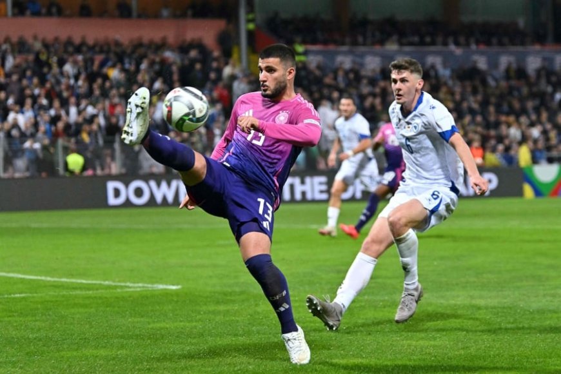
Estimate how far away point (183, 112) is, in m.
13.633
